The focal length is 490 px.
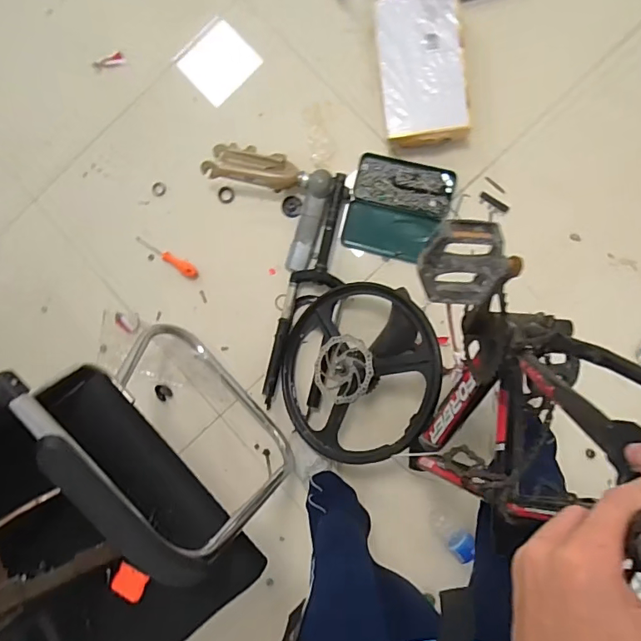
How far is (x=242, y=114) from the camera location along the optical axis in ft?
4.387

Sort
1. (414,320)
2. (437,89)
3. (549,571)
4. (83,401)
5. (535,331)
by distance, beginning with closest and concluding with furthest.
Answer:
(549,571), (535,331), (83,401), (414,320), (437,89)

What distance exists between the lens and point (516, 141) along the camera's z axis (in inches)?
47.57

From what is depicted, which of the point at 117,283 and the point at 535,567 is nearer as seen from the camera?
the point at 535,567

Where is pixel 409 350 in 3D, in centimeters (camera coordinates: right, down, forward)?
(21.3, 7.0, 116.8)

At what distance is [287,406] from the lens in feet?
4.048

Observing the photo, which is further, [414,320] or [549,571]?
[414,320]

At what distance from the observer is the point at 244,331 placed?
1279 mm

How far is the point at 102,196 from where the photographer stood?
1346 mm

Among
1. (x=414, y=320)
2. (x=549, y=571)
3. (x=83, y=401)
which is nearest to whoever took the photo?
(x=549, y=571)

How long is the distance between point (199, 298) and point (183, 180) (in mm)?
324

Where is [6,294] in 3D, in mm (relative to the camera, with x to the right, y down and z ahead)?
(-887, -74, 1386)

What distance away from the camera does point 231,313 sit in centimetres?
129.4

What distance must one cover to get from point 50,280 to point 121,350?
0.970 ft

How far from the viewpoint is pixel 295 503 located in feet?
4.065

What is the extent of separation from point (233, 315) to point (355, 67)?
74.8 cm

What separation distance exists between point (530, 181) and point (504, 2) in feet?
1.435

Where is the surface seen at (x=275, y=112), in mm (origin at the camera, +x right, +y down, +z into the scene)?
(-121, -564, 1333)

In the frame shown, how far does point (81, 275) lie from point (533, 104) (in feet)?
4.121

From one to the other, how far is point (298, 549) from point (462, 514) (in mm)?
420

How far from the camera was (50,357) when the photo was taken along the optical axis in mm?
1311

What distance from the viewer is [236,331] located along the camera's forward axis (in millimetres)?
1288

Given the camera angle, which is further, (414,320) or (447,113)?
(447,113)
